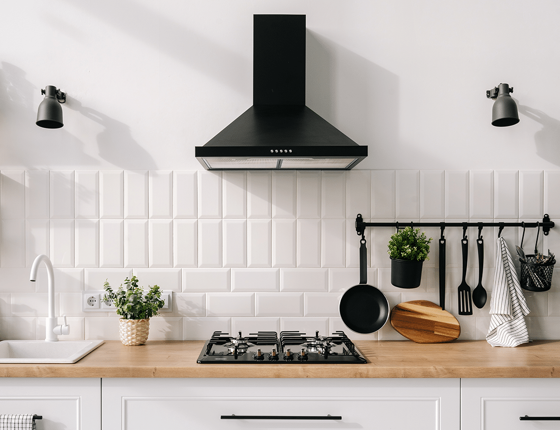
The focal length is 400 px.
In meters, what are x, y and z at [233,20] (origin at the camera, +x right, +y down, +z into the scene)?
(-0.24, -1.00, 2.06)

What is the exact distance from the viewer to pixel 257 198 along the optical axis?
2.05 m

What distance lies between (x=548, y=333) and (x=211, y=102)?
6.83 feet

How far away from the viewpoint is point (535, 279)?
76.0 inches

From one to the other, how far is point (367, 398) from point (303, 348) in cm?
31

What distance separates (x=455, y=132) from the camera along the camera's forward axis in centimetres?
207

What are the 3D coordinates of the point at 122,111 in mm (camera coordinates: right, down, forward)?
(-808, -533, 2055)

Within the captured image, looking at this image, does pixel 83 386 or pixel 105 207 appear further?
pixel 105 207

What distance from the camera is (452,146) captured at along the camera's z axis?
2.07 metres

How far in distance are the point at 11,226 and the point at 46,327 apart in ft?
1.83

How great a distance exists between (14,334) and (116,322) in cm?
51

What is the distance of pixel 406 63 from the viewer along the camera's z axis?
6.79 feet

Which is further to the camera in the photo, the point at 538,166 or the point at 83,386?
the point at 538,166

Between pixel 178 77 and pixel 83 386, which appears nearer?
pixel 83 386

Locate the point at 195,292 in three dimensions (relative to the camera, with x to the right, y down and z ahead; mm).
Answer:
(-432, 392, 2035)

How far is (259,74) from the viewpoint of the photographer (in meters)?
1.94

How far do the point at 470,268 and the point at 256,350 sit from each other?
1.17 meters

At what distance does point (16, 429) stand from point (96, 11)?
1929 mm

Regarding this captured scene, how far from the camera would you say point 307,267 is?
2045 millimetres

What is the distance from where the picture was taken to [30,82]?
205 centimetres

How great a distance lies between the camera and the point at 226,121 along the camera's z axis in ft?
6.76
